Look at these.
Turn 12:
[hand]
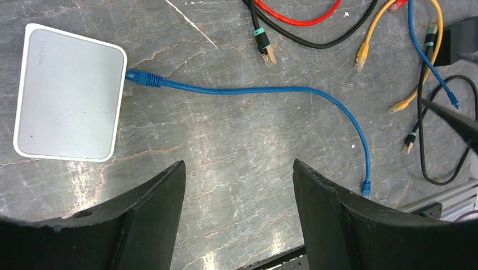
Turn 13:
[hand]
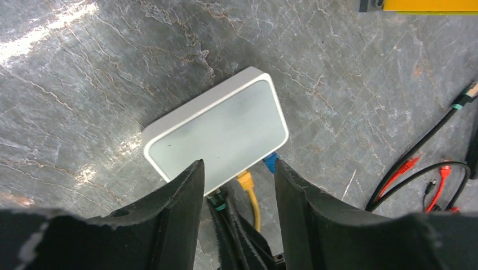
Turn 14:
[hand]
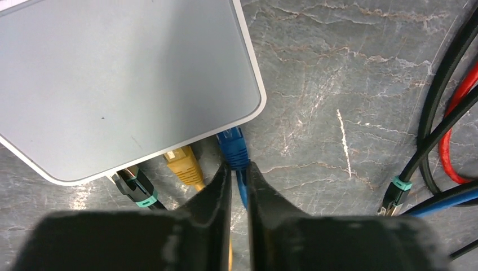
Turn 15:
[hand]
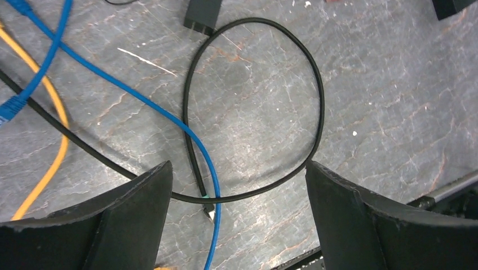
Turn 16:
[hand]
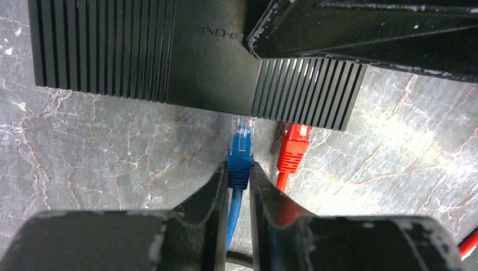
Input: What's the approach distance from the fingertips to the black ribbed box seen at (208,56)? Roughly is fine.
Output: The black ribbed box seen at (208,56) lies ahead of the gripper tips, along the gripper axis, by 0.01 metres.
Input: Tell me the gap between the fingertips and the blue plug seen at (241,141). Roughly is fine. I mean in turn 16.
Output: From the fingertips, the distance to the blue plug seen at (241,141) comes to 0.02 metres.
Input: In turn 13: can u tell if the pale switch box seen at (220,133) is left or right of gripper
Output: Relative to the gripper, the pale switch box seen at (220,133) is on the left.
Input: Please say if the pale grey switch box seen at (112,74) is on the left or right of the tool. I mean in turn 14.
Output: Relative to the gripper, the pale grey switch box seen at (112,74) is on the left.
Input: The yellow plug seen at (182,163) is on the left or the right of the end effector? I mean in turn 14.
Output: Relative to my fingers, the yellow plug seen at (182,163) is on my left.
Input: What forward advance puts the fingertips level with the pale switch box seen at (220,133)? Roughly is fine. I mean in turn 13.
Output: Along where the gripper points, the separation between its tips and the pale switch box seen at (220,133) is 0.03 metres.
